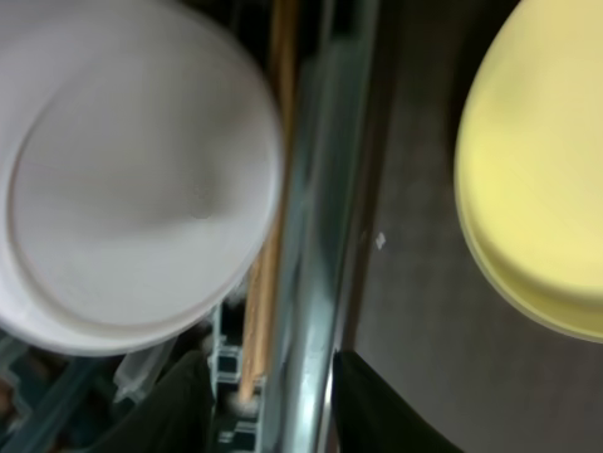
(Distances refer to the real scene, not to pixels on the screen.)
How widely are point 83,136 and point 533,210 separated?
0.665 ft

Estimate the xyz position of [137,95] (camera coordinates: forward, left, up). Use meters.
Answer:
(0.093, 0.039, 0.031)

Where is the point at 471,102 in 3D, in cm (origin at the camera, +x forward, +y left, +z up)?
(18.9, -7.6, 5.5)

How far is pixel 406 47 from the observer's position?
7.33 inches

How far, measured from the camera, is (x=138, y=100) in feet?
0.307

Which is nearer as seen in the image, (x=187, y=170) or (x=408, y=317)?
(x=187, y=170)

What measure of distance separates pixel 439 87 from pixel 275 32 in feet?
0.262

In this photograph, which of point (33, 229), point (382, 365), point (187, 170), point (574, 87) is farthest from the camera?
point (382, 365)

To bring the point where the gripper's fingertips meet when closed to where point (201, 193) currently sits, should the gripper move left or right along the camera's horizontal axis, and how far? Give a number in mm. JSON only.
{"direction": "left", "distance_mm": 19}

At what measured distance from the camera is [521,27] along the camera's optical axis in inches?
7.13

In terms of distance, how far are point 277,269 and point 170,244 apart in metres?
0.071

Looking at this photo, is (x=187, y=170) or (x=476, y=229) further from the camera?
(x=476, y=229)

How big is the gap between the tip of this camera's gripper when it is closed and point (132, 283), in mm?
43

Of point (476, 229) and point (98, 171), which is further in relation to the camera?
point (476, 229)

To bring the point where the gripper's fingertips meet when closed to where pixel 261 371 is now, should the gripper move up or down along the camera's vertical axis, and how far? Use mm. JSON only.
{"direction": "down", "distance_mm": 38}

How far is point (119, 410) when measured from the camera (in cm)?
22.2

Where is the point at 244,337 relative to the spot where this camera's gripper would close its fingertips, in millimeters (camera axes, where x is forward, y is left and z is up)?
(106, 19, -21)

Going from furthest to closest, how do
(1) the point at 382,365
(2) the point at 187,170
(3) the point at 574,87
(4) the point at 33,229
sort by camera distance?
(1) the point at 382,365
(3) the point at 574,87
(2) the point at 187,170
(4) the point at 33,229

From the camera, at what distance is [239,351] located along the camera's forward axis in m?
0.206

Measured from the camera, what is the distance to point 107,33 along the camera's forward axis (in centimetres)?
8.6

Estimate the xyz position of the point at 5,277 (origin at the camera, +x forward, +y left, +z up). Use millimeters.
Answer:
(84, 66, -11)

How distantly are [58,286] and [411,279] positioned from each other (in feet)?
0.557

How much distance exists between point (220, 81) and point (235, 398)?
0.548ft

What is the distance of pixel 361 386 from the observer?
7.4 centimetres

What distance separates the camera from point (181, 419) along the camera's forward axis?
6.8 centimetres

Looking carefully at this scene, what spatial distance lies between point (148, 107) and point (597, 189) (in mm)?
209

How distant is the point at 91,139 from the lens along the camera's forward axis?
88 mm
